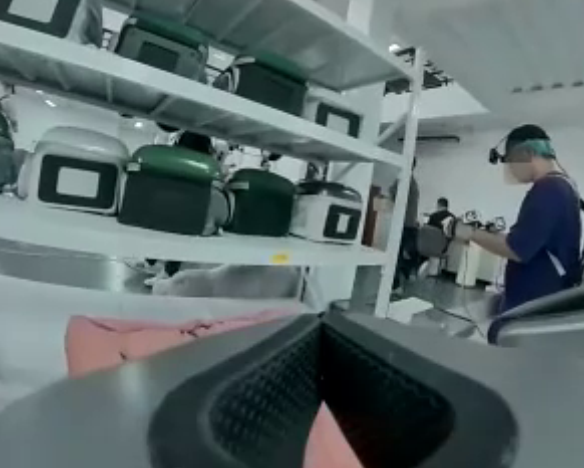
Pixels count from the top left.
At what distance from the camera does the spot at (87, 402) appear?
A: 64mm
B: 39mm
C: 105mm
D: 173mm
Answer: A: 64mm
The spot at (546, 254) and the pink seat at (151, 338): distance?
A: 789mm
B: 1995mm
C: 1255mm
Answer: C: 1255mm
I'd like the distance from the camera to the pink seat at (151, 338).
A: 246mm
B: 409mm
C: 148mm
D: 680mm
Answer: D: 680mm
Find the depth of the spot at (406, 27).
A: 1119mm
B: 1867mm
Answer: B: 1867mm
distance from camera to the spot at (101, 360)?
A: 934mm
B: 573mm
Answer: B: 573mm
What's the range from the camera to the spot at (366, 372)?
A: 93mm
B: 50mm
C: 26mm
Answer: A: 93mm
Depth to the spot at (546, 254), please.
A: 913mm
B: 431mm
Answer: A: 913mm
How far would I have to move to get from the spot at (87, 402) to the spot at (346, 207) in a straight line?
A: 653mm
B: 1250mm
Answer: B: 1250mm
